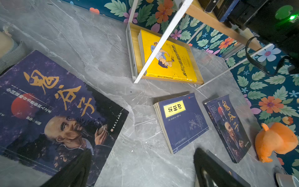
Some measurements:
The side of the gripper that the dark book at [53, 113] is on is the left.
